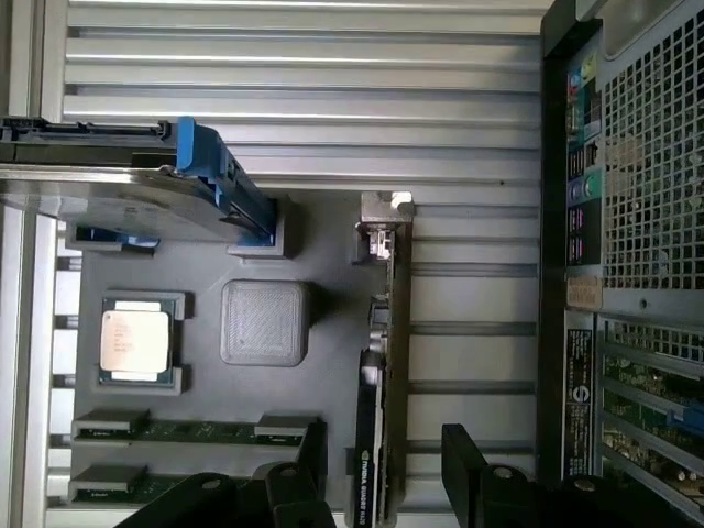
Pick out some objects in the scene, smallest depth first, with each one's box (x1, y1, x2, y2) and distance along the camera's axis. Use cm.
gray square plastic block: [220, 280, 309, 367], 14.4 cm
computer case: [537, 0, 704, 524], 24.9 cm
green RAM module: [73, 474, 187, 505], 26.4 cm
green RAM module: [76, 420, 302, 447], 26.6 cm
CPU processor: [96, 290, 189, 394], 27.0 cm
gray plastic tray: [75, 191, 385, 490], 28.4 cm

